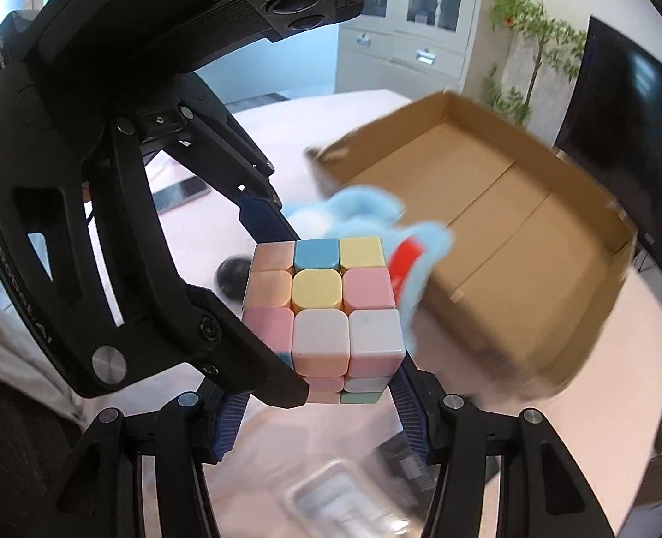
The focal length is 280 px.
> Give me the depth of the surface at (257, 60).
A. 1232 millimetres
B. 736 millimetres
A. 1232 millimetres
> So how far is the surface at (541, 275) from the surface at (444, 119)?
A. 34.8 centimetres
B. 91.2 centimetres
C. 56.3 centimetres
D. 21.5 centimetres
A. 34.8 centimetres
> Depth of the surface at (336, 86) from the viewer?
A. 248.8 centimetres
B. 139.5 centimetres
B. 139.5 centimetres
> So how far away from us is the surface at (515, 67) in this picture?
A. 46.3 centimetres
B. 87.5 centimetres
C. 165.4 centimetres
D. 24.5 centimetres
B. 87.5 centimetres
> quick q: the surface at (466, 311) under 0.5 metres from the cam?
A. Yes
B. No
A. Yes
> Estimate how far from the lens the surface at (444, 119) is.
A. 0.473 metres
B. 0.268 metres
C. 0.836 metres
A. 0.473 metres
